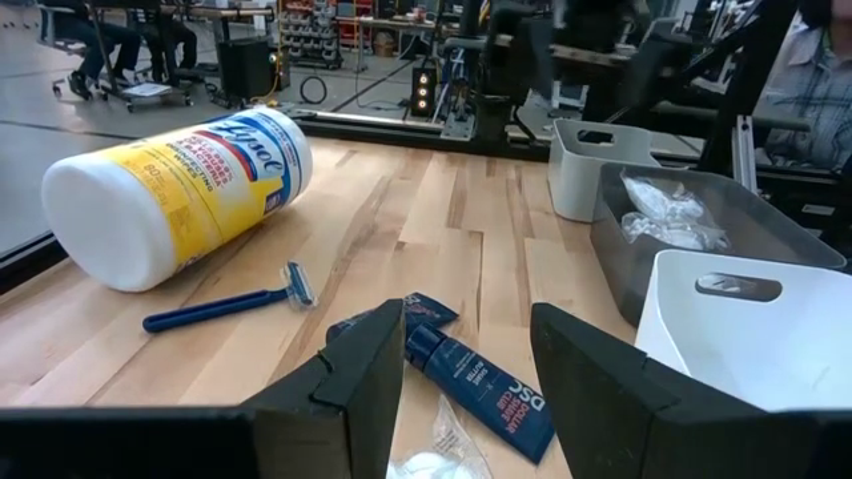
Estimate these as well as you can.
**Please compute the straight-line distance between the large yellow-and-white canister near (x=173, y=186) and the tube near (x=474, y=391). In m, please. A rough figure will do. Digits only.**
0.26

